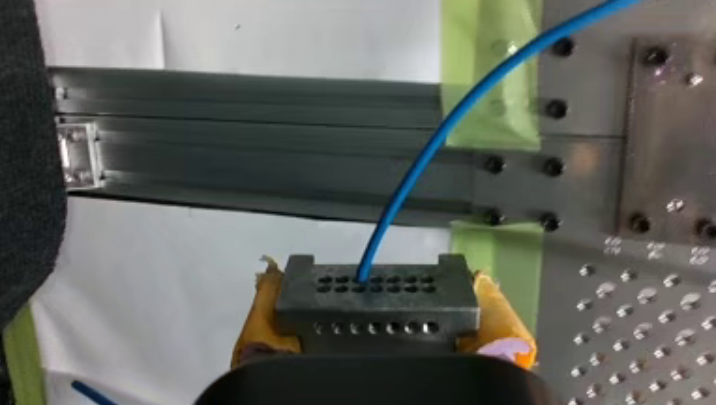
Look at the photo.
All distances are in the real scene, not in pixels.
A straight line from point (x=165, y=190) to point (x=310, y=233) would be 0.122 meters long.
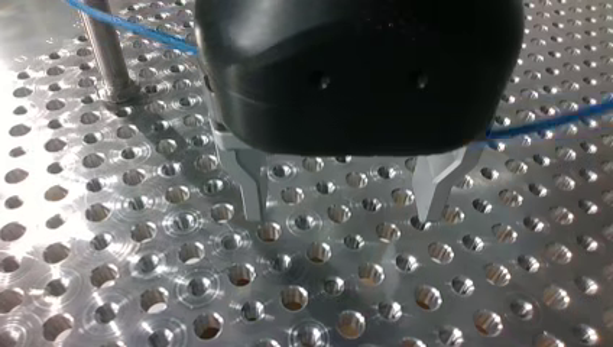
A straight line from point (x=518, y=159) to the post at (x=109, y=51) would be 0.185 meters long.
